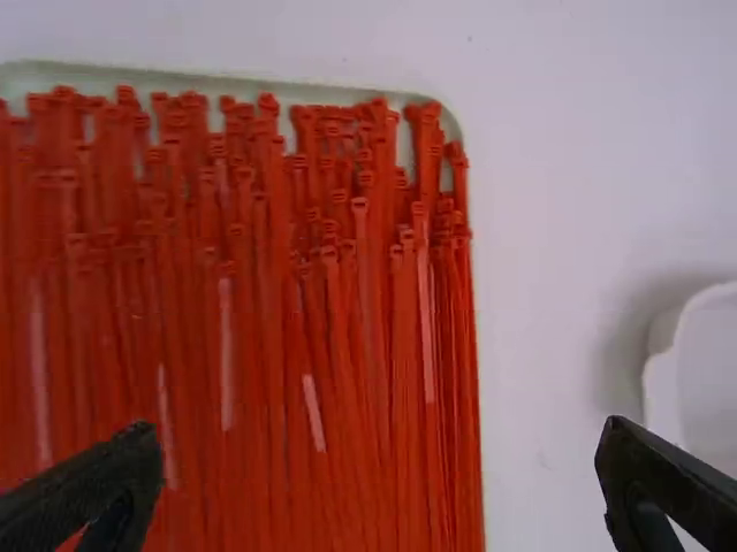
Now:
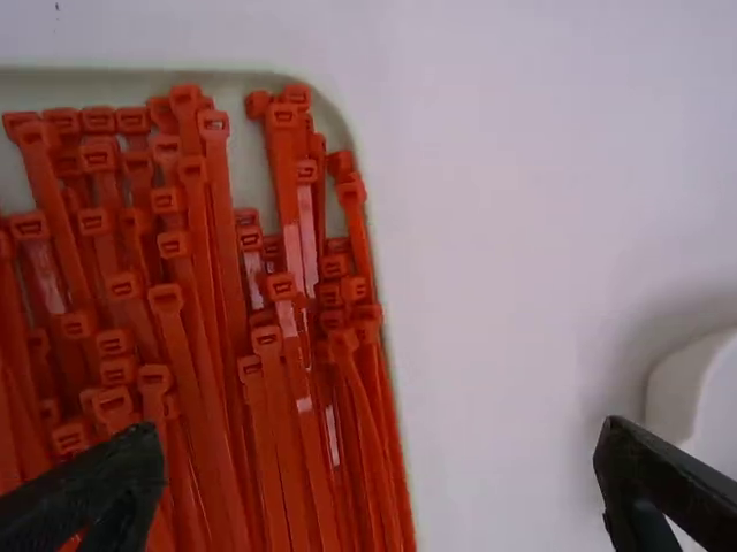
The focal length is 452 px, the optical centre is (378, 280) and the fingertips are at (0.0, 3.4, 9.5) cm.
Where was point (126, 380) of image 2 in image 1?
[335, 244]
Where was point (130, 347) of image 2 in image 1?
[339, 228]
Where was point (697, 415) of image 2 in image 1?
[675, 334]
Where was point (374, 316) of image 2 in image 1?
[467, 235]
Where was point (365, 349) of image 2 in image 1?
[461, 250]
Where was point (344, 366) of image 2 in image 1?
[448, 259]
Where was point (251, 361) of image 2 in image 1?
[397, 247]
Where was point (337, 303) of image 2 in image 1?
[446, 225]
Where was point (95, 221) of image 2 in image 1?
[327, 161]
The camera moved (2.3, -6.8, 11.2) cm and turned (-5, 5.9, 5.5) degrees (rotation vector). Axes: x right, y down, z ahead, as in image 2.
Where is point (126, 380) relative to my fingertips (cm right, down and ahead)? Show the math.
In image 1: (335, 244)
Lens distortion: small
Without the rotation = (335, 244) rotated by (5, -5.9, -5.5) degrees = (281, 210)
Parallax in y = 210 - 380 = -170 px
Pixels from centre = 210 - 280 = -70 px
Depth = (focal length * move down - pixels from centre * move ahead) / parallax = (452 * (-6.8) - (-70) * 11.2) / (-170) = (-3073.6 - (-784)) / (-170) = -2289.6 / (-170) = 13.5 cm
Right of the camera = (x - centre x) * depth / focal length = (126 - 378) * 13.5 / 452 = -7.5 cm
Down from the camera = (y - centre y) * depth / focal length = (380 - 280) * 13.5 / 452 = 3.0 cm
Offset = (right, down, depth) - fingertips = (-7.5, 3.0, 13.5) - (0.0, 3.4, 9.5) = (-7.5, -0.4, 4.0) cm
Would closing now pinch that exact spot? no
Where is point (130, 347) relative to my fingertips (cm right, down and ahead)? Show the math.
In image 1: (339, 228)
Lens distortion: small
Without the rotation = (339, 228) rotated by (5, -5.9, -5.5) degrees = (284, 193)
Parallax in x = 284 - 130 = 154 px
Pixels from centre = 284 - 378 = -94 px
Depth = (focal length * move right - pixels from centre * move ahead) / parallax = (452 * 2.3 - (-94) * 11.2) / 154 = (1039.6 - (-1052.8)) / 154 = 2092.4 / 154 = 13.6 cm
Right of the camera = (x - centre x) * depth / focal length = (130 - 378) * 13.6 / 452 = -7.5 cm
Down from the camera = (y - centre y) * depth / focal length = (347 - 280) * 13.6 / 452 = 2.0 cm
Offset = (right, down, depth) - fingertips = (-7.5, 2.0, 13.6) - (0.0, 3.4, 9.5) = (-7.5, -1.4, 4.1) cm
Would closing now pinch that exact spot? no
